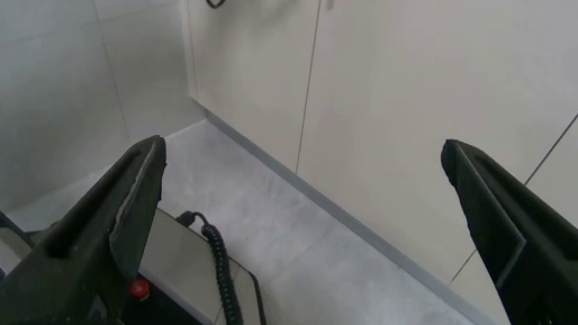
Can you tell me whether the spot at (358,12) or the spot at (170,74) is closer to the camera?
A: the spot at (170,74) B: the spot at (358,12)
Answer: B
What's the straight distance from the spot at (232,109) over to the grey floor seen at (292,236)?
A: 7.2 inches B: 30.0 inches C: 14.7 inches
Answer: C
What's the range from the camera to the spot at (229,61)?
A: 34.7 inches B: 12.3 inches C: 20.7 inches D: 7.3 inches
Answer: A
